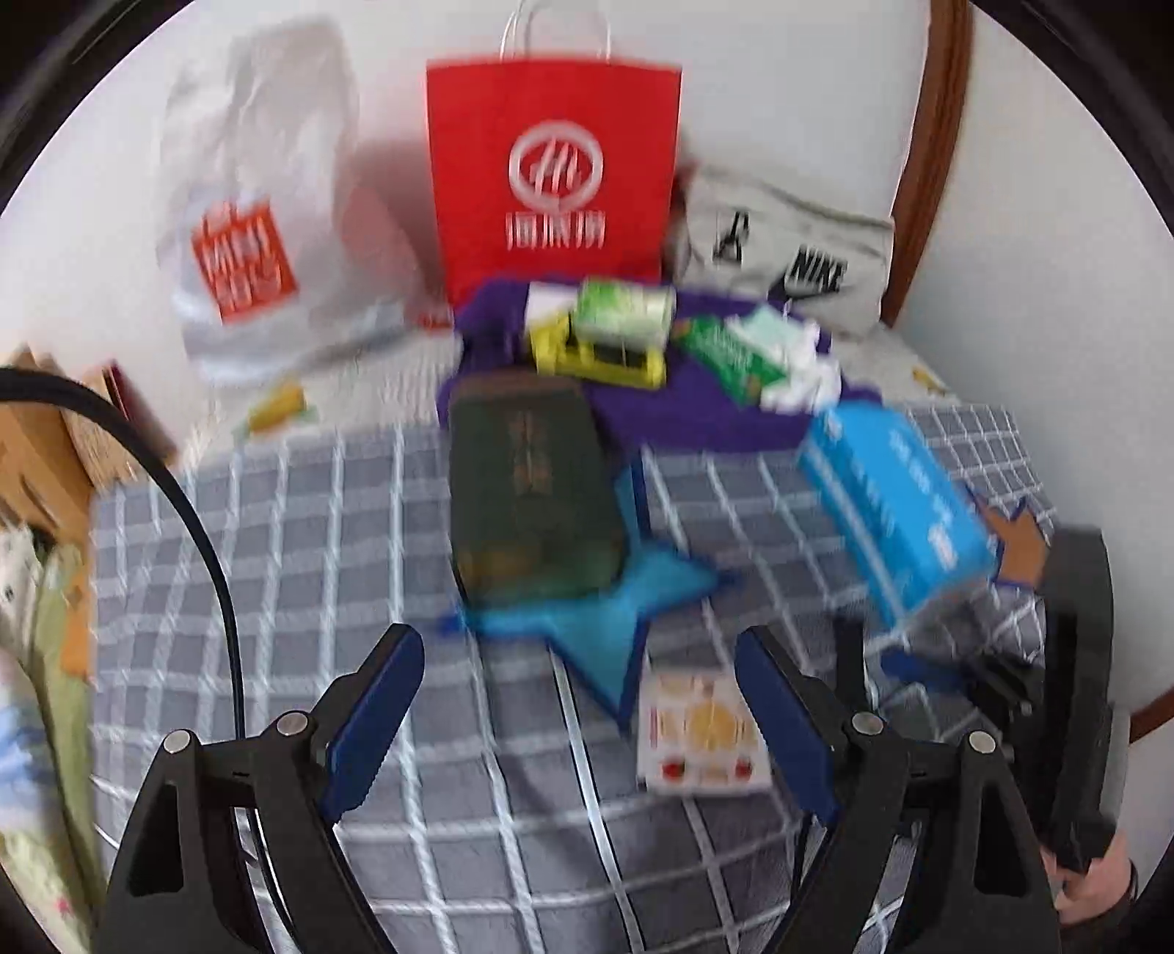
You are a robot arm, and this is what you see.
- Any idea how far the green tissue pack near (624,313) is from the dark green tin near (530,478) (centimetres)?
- 18.0 cm
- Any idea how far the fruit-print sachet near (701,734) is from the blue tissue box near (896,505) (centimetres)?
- 17.6 cm
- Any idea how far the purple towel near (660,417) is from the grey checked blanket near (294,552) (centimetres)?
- 25.1 cm
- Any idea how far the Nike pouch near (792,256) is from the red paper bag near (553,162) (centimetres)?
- 27.7 cm
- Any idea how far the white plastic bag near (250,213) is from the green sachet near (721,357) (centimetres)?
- 40.8 cm
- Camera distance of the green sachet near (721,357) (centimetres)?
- 36.4 cm
